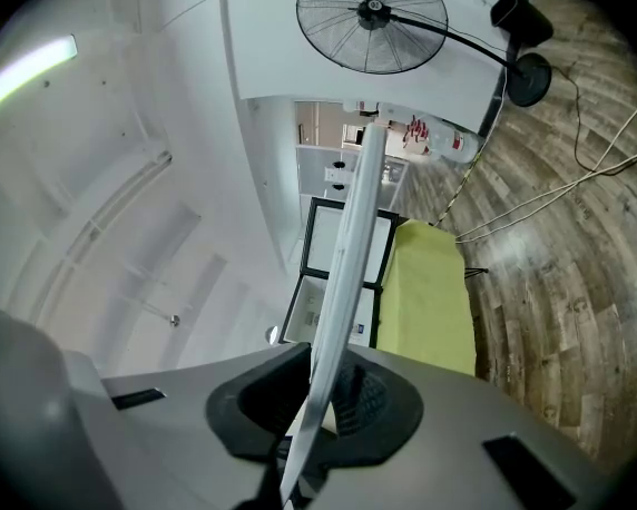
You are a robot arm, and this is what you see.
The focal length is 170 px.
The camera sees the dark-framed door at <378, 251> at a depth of 0.81 metres.
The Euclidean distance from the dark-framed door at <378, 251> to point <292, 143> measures 3.37 metres.
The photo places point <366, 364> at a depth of 0.07 metres.
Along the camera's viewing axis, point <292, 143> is 3.12 metres out.
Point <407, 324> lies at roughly 0.60 metres from the camera.
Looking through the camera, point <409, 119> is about 1.64 metres away.
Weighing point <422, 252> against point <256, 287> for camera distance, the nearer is point <422, 252>.
